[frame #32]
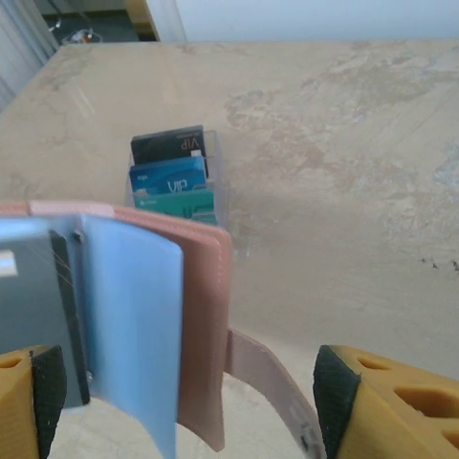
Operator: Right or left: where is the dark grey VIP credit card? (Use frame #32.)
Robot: left
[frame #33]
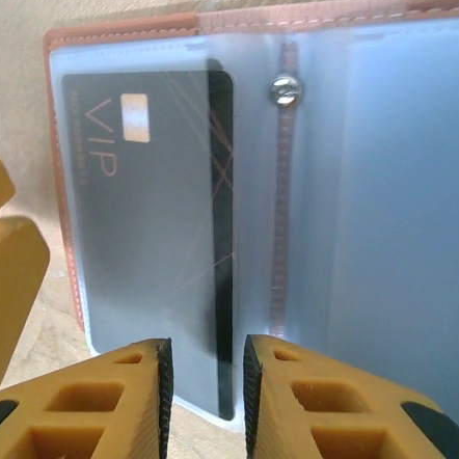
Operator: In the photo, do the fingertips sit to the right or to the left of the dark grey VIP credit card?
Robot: right
